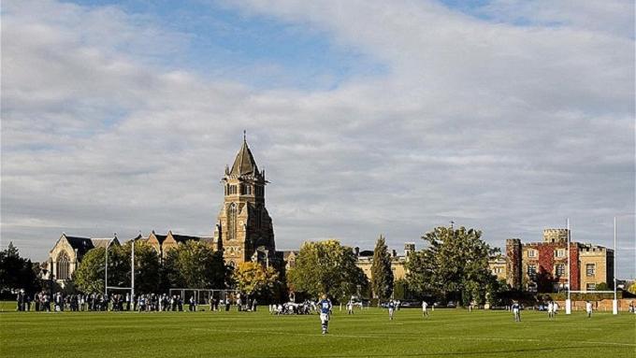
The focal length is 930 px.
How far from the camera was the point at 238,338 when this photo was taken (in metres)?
36.5

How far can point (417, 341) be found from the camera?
36656 millimetres

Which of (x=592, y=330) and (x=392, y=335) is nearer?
(x=392, y=335)

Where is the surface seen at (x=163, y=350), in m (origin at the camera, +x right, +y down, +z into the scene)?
(-4.94, 5.49, 29.67)

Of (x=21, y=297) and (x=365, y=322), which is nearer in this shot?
(x=365, y=322)

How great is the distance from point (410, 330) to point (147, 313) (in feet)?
99.6

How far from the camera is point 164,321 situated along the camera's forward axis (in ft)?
175

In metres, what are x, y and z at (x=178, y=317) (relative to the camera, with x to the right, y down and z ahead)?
(-9.24, 9.14, 61.47)

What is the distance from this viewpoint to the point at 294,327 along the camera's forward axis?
47062 mm

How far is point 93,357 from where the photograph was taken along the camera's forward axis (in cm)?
2694

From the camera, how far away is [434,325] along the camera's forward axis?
53.5 m

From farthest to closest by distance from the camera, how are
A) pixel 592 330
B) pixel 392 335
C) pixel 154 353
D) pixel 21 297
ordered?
pixel 21 297
pixel 592 330
pixel 392 335
pixel 154 353

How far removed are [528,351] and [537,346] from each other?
3.41 meters

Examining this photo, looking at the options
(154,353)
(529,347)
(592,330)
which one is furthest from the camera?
(592,330)

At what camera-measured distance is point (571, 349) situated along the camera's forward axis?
1340 inches

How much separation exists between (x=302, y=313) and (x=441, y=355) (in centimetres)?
4641

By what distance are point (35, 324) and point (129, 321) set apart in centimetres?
755

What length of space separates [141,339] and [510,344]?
46.0 feet

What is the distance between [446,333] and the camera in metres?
43.8

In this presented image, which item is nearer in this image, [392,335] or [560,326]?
[392,335]

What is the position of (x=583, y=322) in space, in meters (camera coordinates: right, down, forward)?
(18.04, 9.80, 63.31)

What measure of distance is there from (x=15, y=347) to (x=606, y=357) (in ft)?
63.3

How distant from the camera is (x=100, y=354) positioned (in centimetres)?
2792
